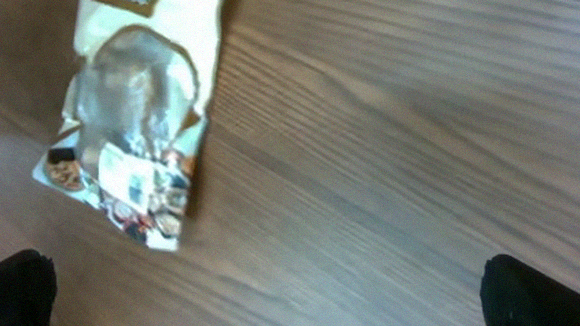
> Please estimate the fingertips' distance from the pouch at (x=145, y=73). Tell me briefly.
It measures 24.9 cm.
